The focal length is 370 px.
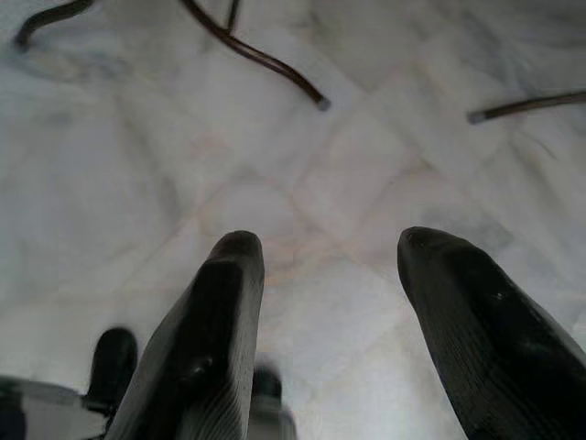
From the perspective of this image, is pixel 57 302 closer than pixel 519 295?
No

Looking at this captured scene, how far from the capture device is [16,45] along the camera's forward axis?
0.83 metres

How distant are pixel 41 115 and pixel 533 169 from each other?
108.6cm

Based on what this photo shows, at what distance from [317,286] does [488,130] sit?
529 millimetres

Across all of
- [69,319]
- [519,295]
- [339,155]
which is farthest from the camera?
[339,155]

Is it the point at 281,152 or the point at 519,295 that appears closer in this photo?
the point at 519,295

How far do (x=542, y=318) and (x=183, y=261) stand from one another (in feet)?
2.13

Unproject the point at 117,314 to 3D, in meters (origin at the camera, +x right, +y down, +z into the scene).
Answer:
(-0.301, 0.177, 0.634)

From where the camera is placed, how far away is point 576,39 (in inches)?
34.55

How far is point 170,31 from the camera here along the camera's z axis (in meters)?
0.84

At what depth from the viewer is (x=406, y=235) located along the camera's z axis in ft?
0.33

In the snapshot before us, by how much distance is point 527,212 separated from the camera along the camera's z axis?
770 millimetres

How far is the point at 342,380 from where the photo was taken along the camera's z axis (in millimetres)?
634

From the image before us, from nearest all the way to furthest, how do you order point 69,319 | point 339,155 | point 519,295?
point 519,295 → point 69,319 → point 339,155

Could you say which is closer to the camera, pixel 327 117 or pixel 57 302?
pixel 57 302

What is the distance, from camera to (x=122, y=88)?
0.81 m

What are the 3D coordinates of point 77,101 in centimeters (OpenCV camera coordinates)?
(-46.9, -24.3, 80.4)

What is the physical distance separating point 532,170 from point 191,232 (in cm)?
73.8

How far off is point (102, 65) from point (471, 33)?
2.810 feet

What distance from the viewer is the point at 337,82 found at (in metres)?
0.82

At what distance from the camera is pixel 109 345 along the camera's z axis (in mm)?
598

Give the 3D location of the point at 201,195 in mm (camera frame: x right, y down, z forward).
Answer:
(-171, -32, 701)

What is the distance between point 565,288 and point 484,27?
0.61 m
